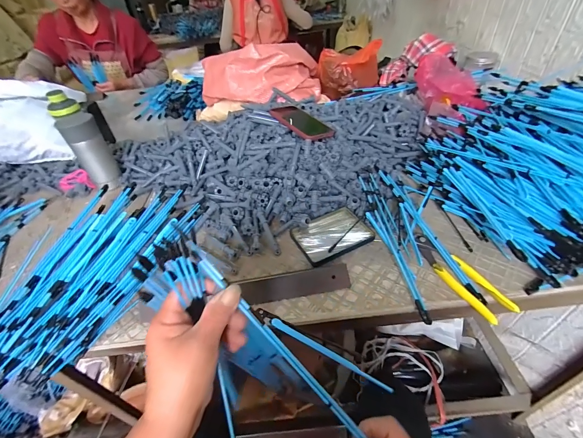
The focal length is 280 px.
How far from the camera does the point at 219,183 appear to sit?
0.624m

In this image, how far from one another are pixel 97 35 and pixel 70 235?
1.415 m

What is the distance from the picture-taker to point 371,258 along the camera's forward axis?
1.559 ft

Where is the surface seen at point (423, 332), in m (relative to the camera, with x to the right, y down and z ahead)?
(0.471, 0.405, 1.015)

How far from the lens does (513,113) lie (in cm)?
56.4

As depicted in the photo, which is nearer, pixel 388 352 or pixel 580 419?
pixel 580 419

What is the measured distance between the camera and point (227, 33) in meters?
2.040

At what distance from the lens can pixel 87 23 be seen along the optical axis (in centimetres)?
134.9

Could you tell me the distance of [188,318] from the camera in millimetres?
247

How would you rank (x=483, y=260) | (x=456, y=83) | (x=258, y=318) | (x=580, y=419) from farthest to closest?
(x=580, y=419) → (x=456, y=83) → (x=483, y=260) → (x=258, y=318)

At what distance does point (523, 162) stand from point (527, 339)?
2.289ft

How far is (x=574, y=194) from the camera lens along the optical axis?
408 mm

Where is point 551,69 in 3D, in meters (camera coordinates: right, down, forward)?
(0.655, -0.377, 0.716)

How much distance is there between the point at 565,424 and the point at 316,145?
1.011 metres

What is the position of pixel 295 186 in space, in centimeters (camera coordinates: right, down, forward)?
(0.8, -6.3, 55.2)

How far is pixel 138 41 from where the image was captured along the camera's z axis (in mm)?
1463

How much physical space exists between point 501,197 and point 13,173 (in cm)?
118.2

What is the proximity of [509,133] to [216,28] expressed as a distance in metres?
2.629

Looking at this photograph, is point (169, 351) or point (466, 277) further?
point (466, 277)

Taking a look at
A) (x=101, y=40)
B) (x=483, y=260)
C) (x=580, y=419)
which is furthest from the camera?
(x=101, y=40)

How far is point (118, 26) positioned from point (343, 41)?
5.466ft

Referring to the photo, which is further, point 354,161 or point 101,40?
point 101,40

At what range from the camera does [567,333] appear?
2.429 feet
